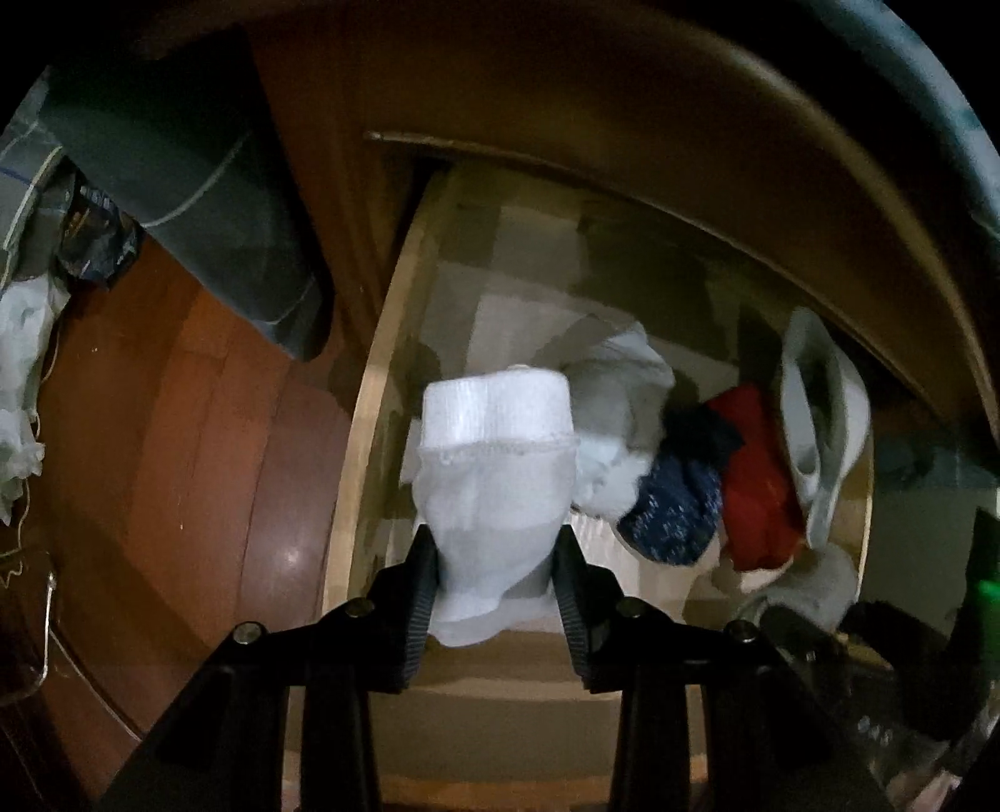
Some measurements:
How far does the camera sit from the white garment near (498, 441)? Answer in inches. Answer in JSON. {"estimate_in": 4.3}
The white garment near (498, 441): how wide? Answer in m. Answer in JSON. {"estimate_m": 0.046}
